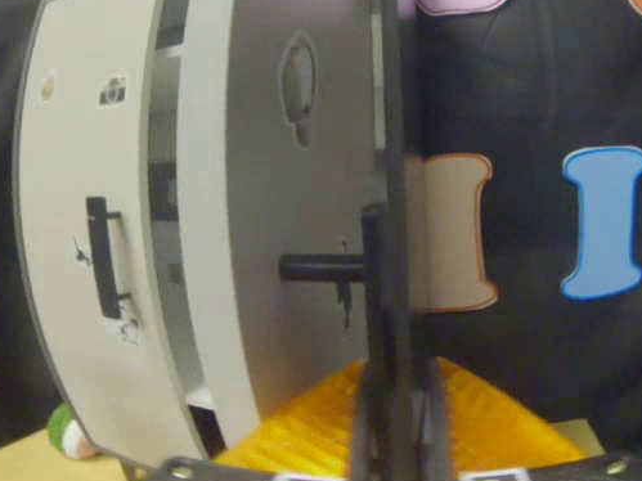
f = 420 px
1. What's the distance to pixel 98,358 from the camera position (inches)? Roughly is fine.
Approximately 17 inches.
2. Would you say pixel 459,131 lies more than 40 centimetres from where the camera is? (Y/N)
Y.
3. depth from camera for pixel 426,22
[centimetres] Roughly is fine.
Approximately 54 centimetres.
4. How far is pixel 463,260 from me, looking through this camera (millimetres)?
Approximately 608 millimetres.
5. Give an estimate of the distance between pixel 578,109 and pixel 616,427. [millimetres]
Approximately 742 millimetres.
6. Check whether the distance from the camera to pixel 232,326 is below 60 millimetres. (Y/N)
N.
